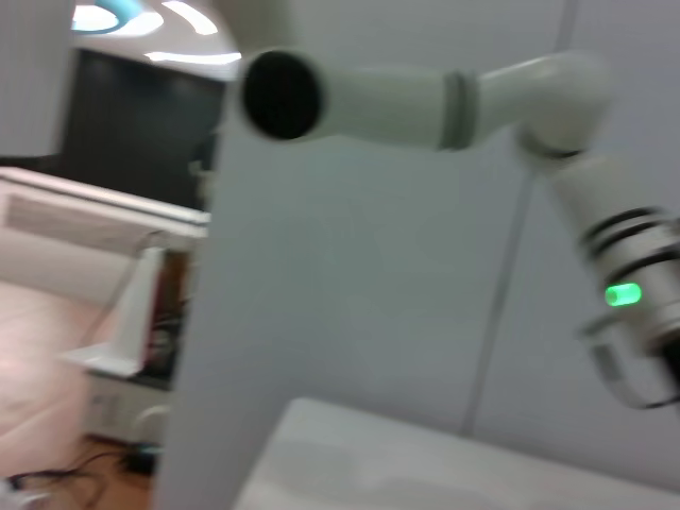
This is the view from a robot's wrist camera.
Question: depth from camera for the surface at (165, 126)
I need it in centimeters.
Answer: 396.0 cm.

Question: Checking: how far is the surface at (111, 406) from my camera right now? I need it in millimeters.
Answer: 2087 mm.

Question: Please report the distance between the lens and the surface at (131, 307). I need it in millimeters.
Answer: 2047 mm.

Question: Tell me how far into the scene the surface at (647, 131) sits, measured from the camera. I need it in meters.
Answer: 0.747 m.

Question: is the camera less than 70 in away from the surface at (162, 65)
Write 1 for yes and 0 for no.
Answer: 0

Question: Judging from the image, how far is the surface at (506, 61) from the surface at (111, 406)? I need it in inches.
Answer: 70.1 in.

